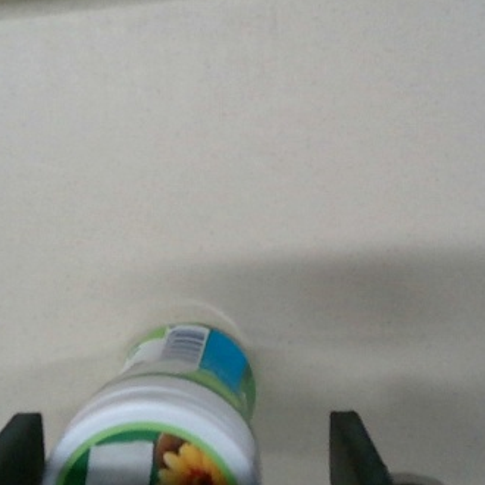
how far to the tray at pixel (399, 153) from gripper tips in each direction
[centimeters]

right by 7.4 / up by 7.4 / forward by 6.5

